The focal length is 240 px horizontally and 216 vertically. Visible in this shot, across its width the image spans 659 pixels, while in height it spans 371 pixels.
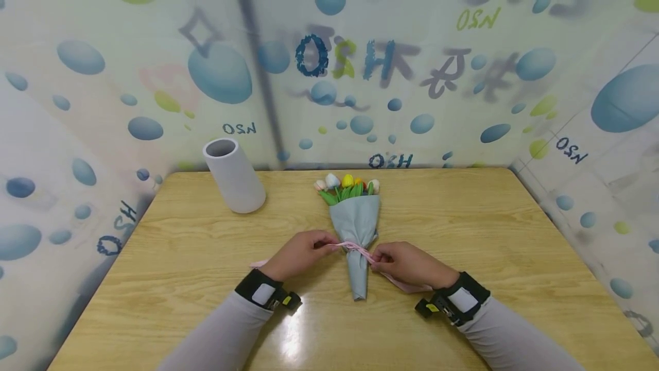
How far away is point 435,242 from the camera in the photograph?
553 millimetres

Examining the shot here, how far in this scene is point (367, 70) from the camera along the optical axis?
504 mm

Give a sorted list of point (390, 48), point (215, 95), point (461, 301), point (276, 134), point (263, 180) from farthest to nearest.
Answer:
1. point (263, 180)
2. point (276, 134)
3. point (215, 95)
4. point (390, 48)
5. point (461, 301)

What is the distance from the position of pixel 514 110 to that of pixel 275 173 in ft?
2.006

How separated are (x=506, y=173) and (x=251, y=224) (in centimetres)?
72.5

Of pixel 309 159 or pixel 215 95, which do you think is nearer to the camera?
pixel 215 95

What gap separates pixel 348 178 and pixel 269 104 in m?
0.277

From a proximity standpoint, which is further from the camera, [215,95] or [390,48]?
[215,95]

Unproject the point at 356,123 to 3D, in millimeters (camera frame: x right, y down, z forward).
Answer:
(54, -173, 618)

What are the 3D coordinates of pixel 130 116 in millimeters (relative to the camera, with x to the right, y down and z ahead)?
(-457, -170, 547)

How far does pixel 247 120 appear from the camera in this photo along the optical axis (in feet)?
1.906

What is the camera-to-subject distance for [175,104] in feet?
1.803

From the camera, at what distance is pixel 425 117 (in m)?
0.600

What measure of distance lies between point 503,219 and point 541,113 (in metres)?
0.289

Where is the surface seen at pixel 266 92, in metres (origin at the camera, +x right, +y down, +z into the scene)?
(-0.146, -0.221, 0.526)

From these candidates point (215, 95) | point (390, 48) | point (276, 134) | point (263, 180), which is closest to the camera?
point (390, 48)

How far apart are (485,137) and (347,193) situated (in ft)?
1.231

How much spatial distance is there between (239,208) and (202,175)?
21.9 centimetres

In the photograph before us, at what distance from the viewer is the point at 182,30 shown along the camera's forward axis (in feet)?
1.408

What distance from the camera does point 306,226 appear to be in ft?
1.888

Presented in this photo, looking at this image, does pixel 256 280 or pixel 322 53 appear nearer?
pixel 256 280

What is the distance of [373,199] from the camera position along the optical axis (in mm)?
580

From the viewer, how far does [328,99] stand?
1.848 feet
